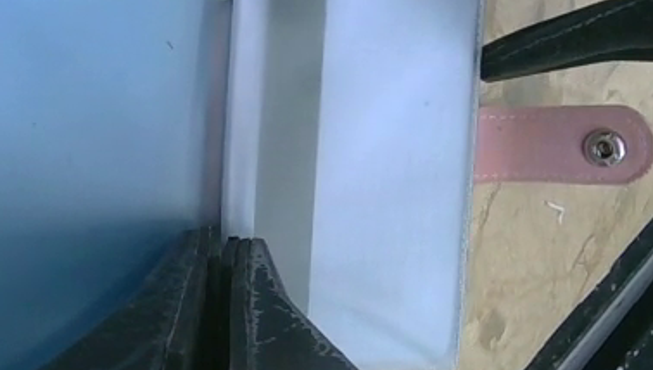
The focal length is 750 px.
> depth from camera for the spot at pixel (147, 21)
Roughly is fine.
13 cm
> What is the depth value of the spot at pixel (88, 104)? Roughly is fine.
13 cm
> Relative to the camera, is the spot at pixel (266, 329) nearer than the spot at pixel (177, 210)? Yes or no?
Yes
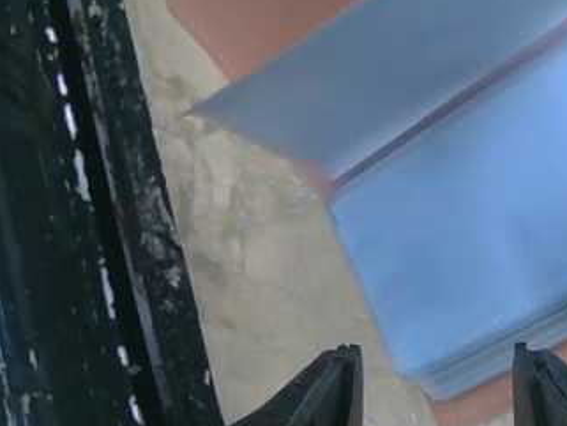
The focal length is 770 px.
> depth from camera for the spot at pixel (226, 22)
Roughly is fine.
22 cm
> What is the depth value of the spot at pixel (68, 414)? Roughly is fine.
32 cm
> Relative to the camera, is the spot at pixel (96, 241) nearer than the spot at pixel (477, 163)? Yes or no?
No
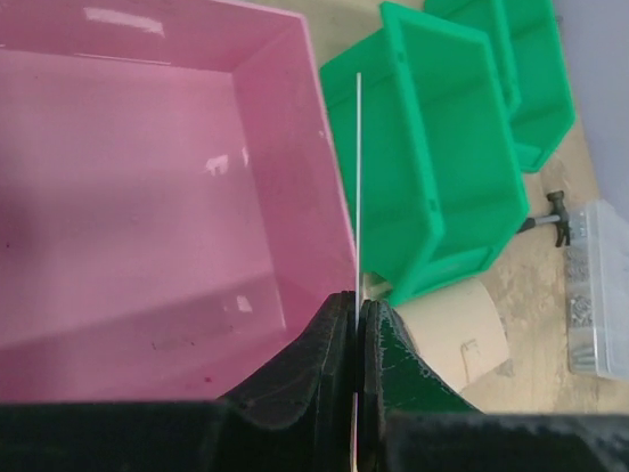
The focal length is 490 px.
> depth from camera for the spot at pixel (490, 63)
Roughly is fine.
35 cm
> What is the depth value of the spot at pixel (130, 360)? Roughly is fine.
24 cm
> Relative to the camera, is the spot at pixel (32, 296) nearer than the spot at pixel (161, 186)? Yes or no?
Yes
